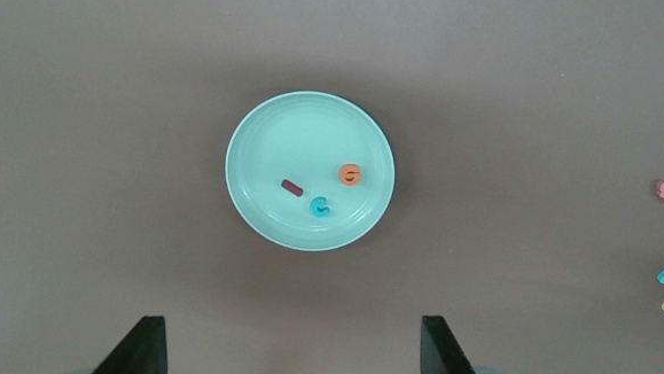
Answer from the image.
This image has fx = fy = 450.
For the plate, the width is eight inches.
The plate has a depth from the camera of twenty-one inches.
